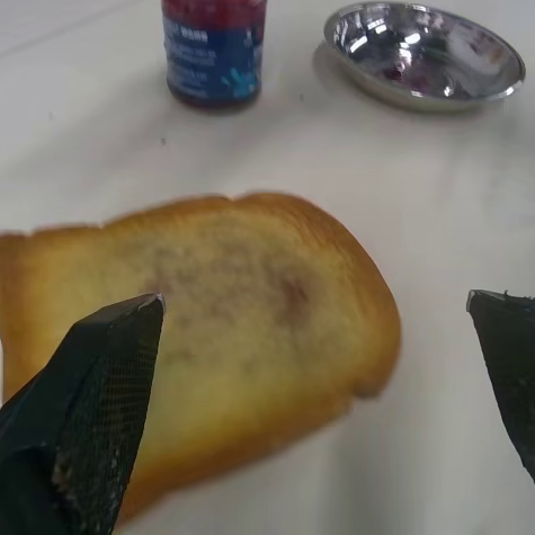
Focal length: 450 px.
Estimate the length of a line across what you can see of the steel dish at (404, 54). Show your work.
Actual size ≈ 13.4 cm
Edges: (323, 34), (521, 83)
Size in pixels = √((521 - 323)² + (83 - 34)²) = 204 px
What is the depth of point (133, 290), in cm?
16.0
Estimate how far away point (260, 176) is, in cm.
23.5
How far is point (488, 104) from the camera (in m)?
0.311
